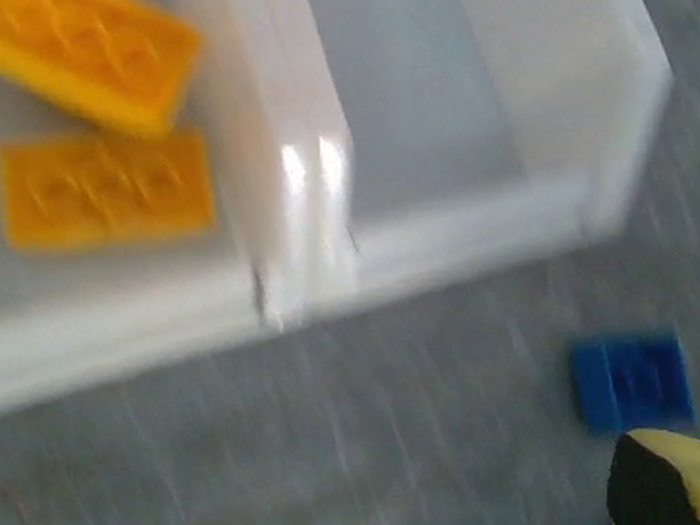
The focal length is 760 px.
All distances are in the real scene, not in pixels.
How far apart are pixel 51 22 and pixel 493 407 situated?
198 millimetres

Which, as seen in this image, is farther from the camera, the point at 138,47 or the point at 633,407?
the point at 633,407

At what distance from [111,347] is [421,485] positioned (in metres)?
0.120

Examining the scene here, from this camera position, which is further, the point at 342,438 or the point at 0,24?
the point at 342,438

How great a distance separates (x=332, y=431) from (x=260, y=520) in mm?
37

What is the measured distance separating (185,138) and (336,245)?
6.3 cm

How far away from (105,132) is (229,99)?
0.056 metres

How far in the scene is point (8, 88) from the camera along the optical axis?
0.817ft

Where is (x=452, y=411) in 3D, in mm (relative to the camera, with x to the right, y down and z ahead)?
(36, 52, 280)

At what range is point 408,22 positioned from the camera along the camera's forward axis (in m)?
0.304

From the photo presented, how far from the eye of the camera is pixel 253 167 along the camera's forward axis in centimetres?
21.7

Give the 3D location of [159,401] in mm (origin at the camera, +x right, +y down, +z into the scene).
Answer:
(-62, 45, 250)

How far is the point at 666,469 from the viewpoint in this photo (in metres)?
0.084

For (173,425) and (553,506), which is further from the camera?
(553,506)

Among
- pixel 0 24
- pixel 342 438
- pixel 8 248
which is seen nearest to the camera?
pixel 0 24

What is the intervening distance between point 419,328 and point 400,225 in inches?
2.31

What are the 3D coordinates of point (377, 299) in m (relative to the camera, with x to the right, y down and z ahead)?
(0.009, 0.013, 0.280)

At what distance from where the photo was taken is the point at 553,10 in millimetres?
264

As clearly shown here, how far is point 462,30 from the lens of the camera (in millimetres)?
310

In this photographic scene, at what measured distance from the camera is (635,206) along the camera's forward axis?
1.057 ft

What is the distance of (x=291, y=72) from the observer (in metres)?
0.199

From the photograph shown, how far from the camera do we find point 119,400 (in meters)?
0.246

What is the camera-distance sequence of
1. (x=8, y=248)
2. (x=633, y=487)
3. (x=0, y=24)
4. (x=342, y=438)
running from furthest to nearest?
(x=342, y=438) → (x=8, y=248) → (x=0, y=24) → (x=633, y=487)
